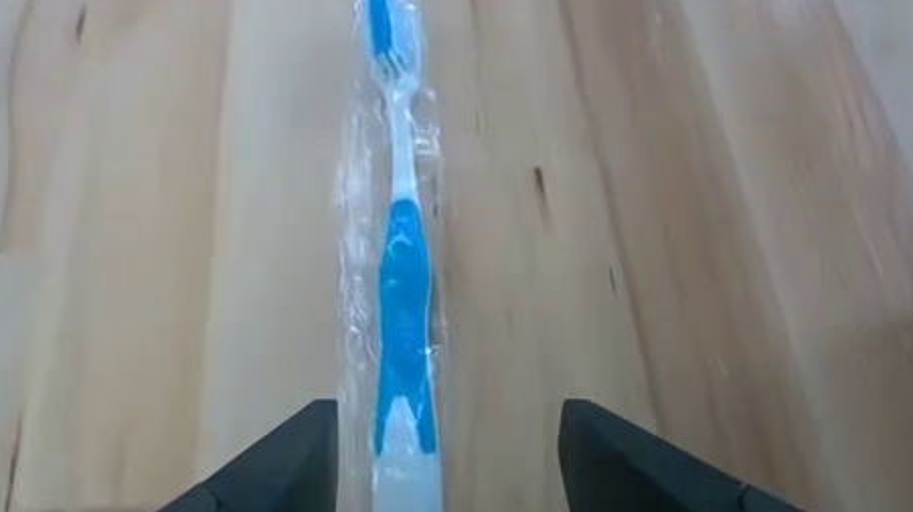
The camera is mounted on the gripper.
(1) What's the left/right, up/down, in/out move that gets the jaws onto the toothbrush at [407, 458] in centimeters? Answer in a sentence.
Solution: Move 0.9 centimetres to the left, 2.1 centimetres down and 2.1 centimetres forward.
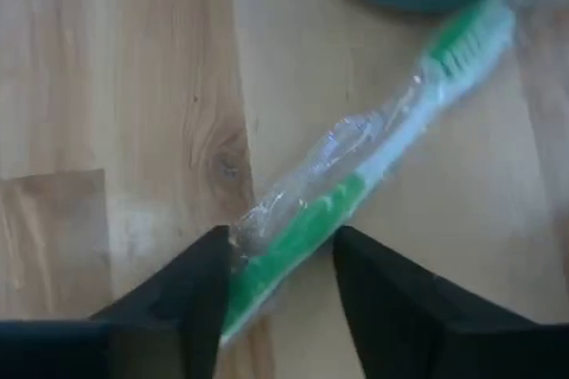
(2) What's the left/right, up/down, in/out move that gets the jaws onto the toothbrush at [459, 58] in centimeters? Answer in a sentence.
Solution: Move 5.3 centimetres to the right, 4.7 centimetres up and 2.5 centimetres forward.
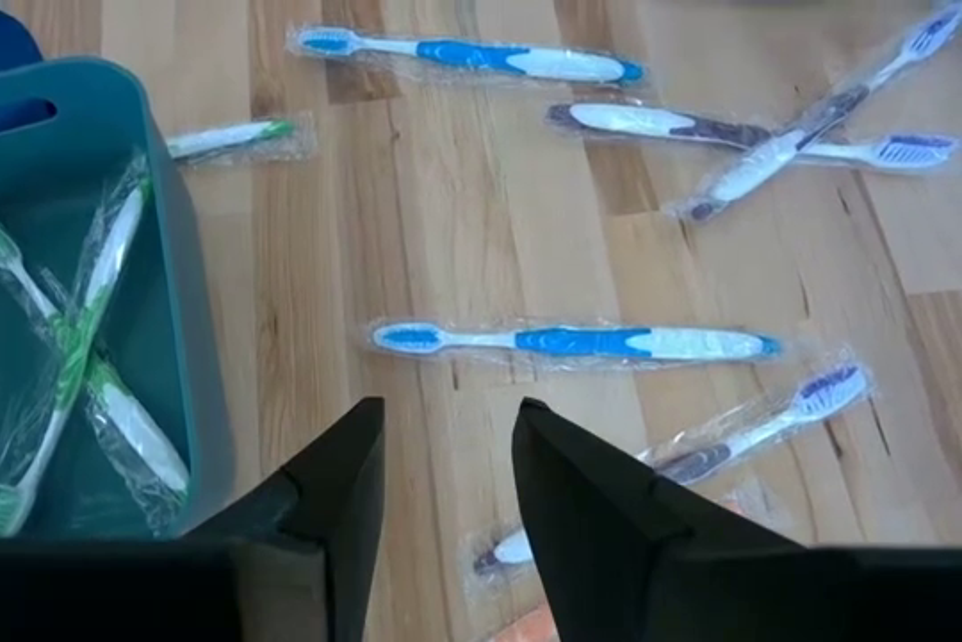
(3) What's the left/right, up/down, in/out move that gets the jaws onto the blue toothbrush at [547, 63] in centimeters? Answer in a sentence.
Solution: Move 7.0 centimetres to the right, 7.7 centimetres up and 24.3 centimetres forward.
